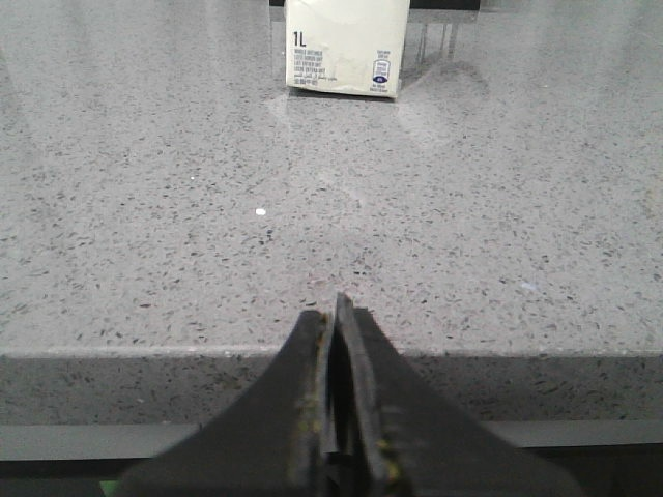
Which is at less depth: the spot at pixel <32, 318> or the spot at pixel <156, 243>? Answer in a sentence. The spot at pixel <32, 318> is closer.
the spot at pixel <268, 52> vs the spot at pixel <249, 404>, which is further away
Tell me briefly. the spot at pixel <268, 52>
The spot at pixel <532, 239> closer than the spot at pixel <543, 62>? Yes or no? yes
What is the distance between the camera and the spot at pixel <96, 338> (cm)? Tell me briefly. Roughly 16.5 cm from the viewpoint.
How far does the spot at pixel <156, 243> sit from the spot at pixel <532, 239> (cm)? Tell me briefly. Best guess: 15.6 cm.
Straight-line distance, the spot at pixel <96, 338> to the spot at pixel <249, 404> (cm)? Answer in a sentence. They're about 11.0 cm apart.
